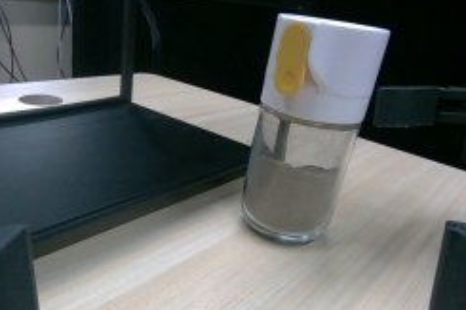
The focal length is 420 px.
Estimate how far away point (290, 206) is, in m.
0.243
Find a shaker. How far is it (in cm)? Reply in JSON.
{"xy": [326, 52], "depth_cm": 19.3}
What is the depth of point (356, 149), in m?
0.455
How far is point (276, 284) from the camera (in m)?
0.227
